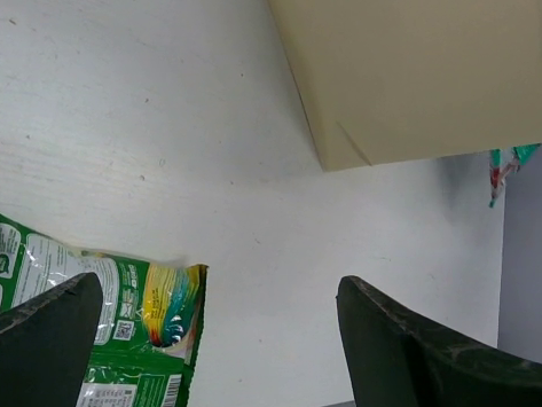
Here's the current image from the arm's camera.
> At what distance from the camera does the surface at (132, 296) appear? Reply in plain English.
The depth of the surface at (132, 296) is 27.1 cm.
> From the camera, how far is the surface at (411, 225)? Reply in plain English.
The scene depth at the surface at (411, 225) is 56.8 cm.
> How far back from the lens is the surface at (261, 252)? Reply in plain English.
Relative to the camera, the surface at (261, 252) sits at a depth of 39.3 cm.
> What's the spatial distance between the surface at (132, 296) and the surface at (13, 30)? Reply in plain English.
A string stretched from the surface at (132, 296) to the surface at (13, 30) would measure 17.4 cm.
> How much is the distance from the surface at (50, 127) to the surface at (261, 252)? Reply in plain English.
The distance separating the surface at (50, 127) and the surface at (261, 252) is roughly 19.8 cm.
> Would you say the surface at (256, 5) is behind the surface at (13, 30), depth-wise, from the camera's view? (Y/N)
Y
